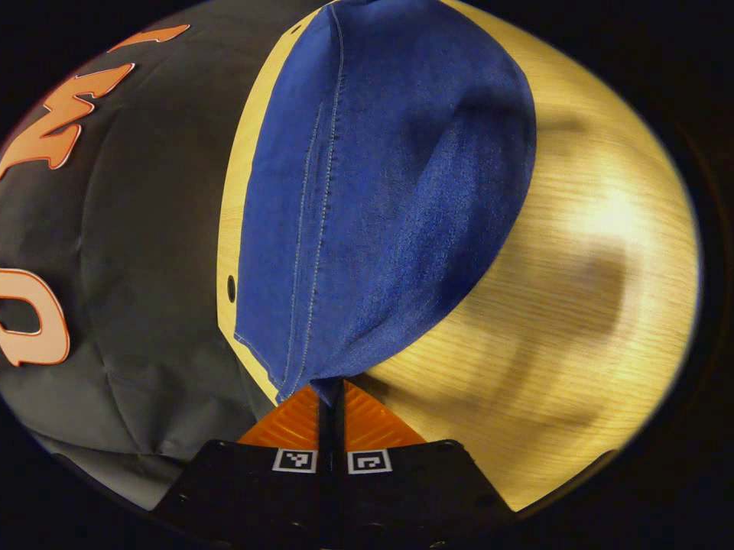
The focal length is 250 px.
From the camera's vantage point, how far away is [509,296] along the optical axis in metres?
0.085

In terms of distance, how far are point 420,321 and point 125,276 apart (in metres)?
0.547

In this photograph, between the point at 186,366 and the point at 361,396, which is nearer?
the point at 361,396

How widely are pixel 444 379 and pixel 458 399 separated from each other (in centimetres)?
1.4

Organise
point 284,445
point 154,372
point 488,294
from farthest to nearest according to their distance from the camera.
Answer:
1. point 154,372
2. point 488,294
3. point 284,445

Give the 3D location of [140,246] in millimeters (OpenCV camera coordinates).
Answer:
(-445, -70, 328)

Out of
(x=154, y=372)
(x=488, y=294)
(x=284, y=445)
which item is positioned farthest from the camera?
(x=154, y=372)

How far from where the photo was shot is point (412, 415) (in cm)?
11.5

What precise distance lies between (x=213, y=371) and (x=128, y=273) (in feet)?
1.224

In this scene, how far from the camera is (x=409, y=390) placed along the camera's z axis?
117 mm

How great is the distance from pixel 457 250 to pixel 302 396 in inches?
4.06

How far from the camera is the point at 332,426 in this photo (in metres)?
0.080

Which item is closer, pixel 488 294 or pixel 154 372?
pixel 488 294

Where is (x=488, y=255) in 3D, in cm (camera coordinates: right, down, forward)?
(5.0, -0.9, 9.2)

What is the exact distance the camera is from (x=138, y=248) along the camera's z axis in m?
0.326

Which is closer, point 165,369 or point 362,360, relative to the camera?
point 362,360

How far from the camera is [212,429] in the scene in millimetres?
456

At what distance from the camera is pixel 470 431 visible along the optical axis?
91 millimetres

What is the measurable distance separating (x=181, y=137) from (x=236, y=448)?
555 millimetres

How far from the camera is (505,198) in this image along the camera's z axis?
7.9 cm

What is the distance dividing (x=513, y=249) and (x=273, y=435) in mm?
122

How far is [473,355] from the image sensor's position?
95 millimetres

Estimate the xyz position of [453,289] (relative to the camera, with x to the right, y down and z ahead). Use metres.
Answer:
(0.037, 0.007, 0.101)
